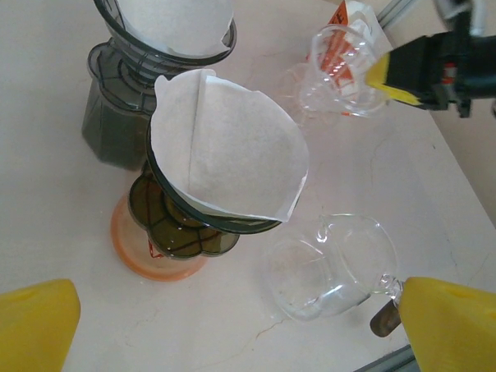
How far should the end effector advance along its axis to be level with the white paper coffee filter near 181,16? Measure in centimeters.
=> 17.8 cm
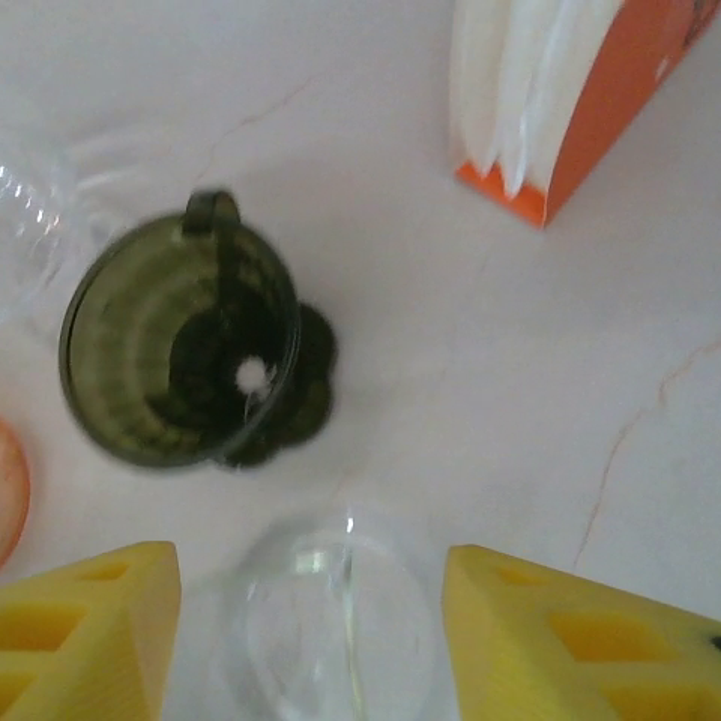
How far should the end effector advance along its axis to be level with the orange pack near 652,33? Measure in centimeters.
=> 18.7 cm
